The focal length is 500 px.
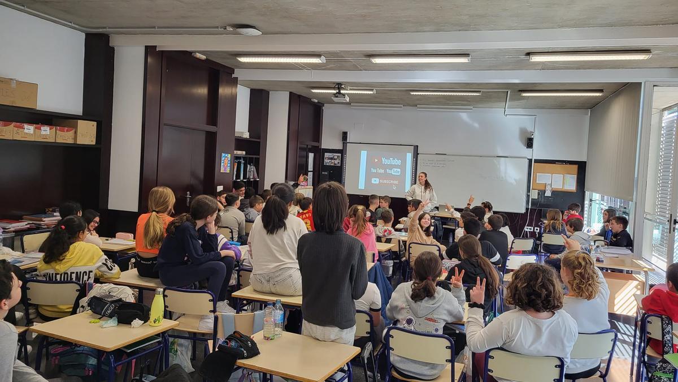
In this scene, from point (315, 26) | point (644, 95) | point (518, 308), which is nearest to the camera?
point (518, 308)

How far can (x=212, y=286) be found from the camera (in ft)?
13.9

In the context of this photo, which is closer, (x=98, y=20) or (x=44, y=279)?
(x=44, y=279)

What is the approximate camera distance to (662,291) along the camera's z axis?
3.72 m

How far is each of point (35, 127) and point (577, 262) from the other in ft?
19.3

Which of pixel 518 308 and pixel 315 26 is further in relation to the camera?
pixel 315 26

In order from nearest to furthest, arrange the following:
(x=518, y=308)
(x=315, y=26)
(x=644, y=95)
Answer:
(x=518, y=308) → (x=315, y=26) → (x=644, y=95)

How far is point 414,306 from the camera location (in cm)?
326

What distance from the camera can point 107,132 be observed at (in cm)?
706

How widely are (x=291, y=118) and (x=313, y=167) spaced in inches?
87.0

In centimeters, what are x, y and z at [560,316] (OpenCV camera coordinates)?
(121, 68, 270)

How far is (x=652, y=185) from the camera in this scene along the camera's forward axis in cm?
840

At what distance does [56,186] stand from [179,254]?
11.9 ft

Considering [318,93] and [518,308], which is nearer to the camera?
[518,308]

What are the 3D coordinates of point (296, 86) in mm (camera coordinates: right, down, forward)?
(-904, -2204, 10500)

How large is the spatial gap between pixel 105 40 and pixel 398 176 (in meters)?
7.92

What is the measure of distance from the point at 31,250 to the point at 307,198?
10.6 feet

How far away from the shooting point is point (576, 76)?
782cm

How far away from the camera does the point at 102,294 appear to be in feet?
11.0

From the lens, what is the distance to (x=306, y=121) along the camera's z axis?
1264 centimetres

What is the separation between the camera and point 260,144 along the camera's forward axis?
36.2 feet

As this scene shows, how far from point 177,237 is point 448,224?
8324mm

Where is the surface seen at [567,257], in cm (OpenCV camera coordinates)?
(159, 46, 345)
